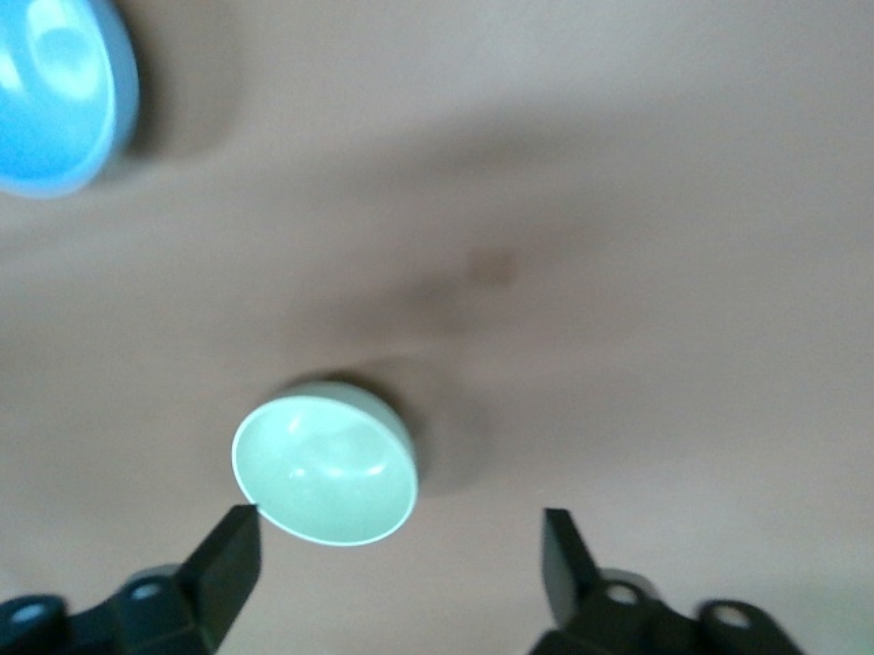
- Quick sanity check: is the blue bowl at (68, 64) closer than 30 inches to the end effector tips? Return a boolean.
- True
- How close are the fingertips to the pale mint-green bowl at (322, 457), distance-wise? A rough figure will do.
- Approximately 10 inches.
